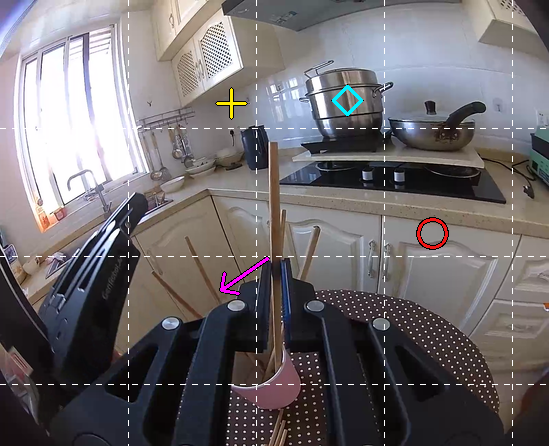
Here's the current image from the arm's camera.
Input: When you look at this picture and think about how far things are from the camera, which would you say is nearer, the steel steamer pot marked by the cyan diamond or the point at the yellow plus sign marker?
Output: steel steamer pot marked by the cyan diamond
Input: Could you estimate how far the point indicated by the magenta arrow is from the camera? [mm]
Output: 1139
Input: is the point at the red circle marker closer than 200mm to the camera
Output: No
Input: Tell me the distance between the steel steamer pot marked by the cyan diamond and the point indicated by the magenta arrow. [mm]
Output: 1128
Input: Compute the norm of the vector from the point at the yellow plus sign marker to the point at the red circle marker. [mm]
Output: 1528
